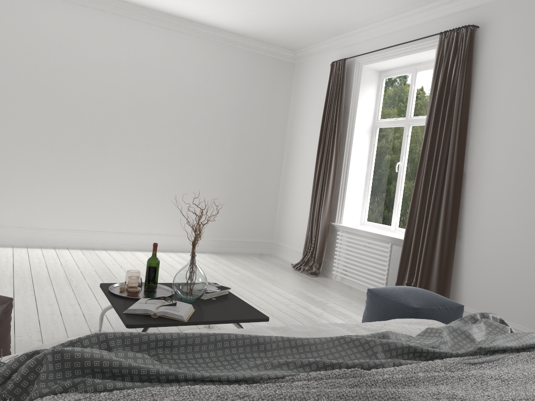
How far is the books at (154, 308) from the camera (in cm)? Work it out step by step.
Endpoints: (131, 305), (192, 313)
Actual span ≈ 33.7 cm
Span in the image = sqrt((192 - 131)^2 + (313 - 305)^2) = 62 px
Focal length ≈ 460 px
Depth = focal length * actual span / span in the image = 460 * 33.7 / 62 = 250.0 cm
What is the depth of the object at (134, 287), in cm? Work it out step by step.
Endpoints: (133, 275), (133, 296)
Actual span ≈ 12.7 cm
Span in the image = 296 - 275 = 21 px
Depth = focal length * actual span / span in the image = 460 * 12.7 / 21 = 278.2 cm
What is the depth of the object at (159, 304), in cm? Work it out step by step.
Endpoints: (146, 306), (176, 301)
Actual span ≈ 16.6 cm
Span in the image = sqrt((176 - 146)^2 + (306 - 301)^2) = 30 px
Depth = focal length * actual span / span in the image = 460 * 16.6 / 30 = 254.5 cm
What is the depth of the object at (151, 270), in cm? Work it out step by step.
Endpoints: (155, 242), (150, 291)
Actual span ≈ 31.6 cm
Span in the image = sqrt((155 - 150)^2 + (291 - 242)^2) = 49 px
Depth = focal length * actual span / span in the image = 460 * 31.6 / 49 = 296.7 cm
